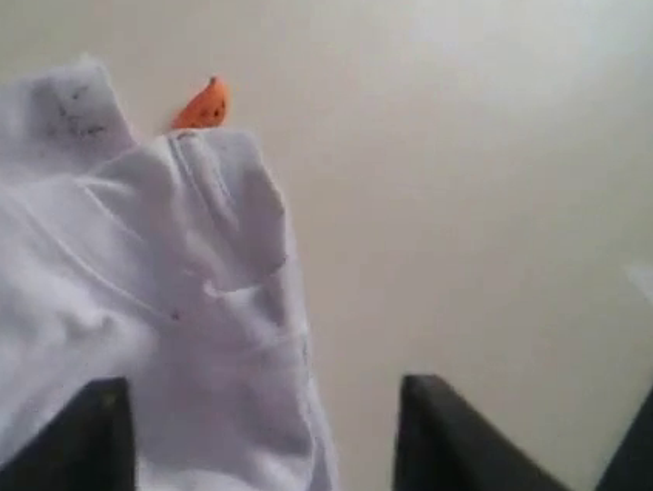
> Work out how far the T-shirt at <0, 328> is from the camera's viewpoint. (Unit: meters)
The depth is 0.228 meters.
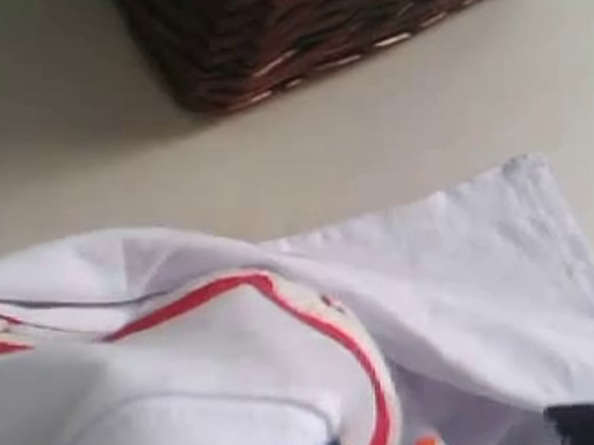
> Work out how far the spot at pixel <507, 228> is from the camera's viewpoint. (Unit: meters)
The depth is 0.501 meters.
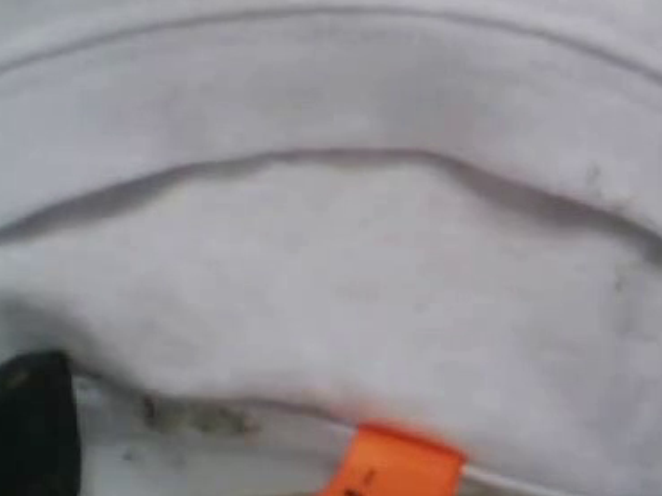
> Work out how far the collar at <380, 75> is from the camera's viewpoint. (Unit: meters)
The depth is 0.108 meters.
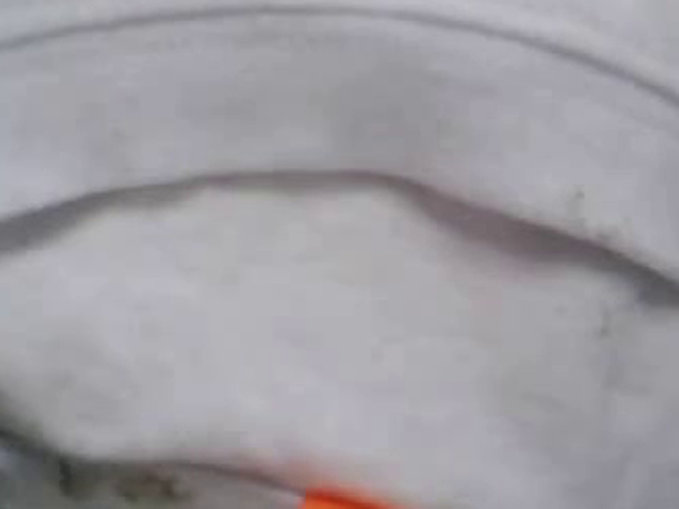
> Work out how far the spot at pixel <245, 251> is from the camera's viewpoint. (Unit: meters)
The depth is 0.118 meters.
